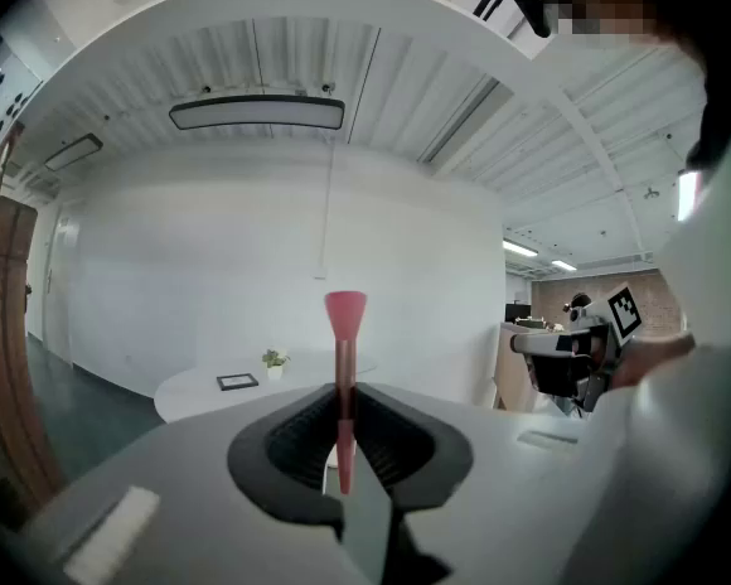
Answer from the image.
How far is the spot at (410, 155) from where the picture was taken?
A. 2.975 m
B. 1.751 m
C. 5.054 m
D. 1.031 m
B
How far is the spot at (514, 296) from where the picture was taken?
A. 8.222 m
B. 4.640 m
B
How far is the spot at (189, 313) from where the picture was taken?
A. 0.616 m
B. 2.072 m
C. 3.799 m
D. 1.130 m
D
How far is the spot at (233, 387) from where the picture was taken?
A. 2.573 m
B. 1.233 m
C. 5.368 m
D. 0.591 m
D
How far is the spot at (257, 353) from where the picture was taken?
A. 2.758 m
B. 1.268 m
B
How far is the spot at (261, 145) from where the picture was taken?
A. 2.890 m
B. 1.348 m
B
